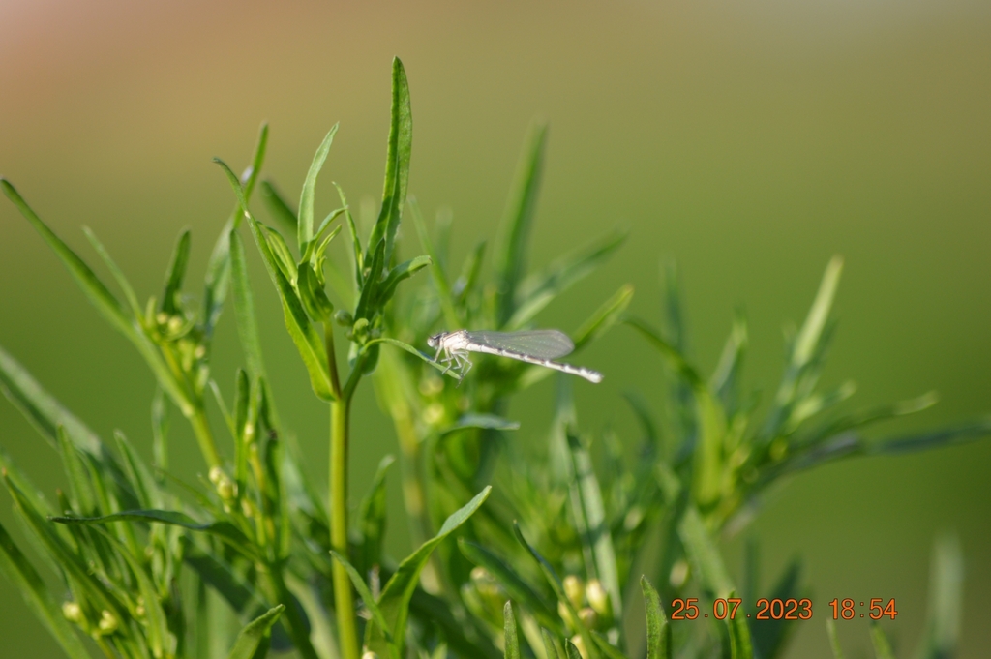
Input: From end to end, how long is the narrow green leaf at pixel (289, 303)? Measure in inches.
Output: 1.8
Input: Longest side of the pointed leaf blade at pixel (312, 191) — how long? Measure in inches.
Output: 0.9
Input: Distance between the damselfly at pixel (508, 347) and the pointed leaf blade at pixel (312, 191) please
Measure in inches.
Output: 2.6
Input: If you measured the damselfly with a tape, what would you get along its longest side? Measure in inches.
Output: 1.6
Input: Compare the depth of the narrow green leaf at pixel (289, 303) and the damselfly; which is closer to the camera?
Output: narrow green leaf
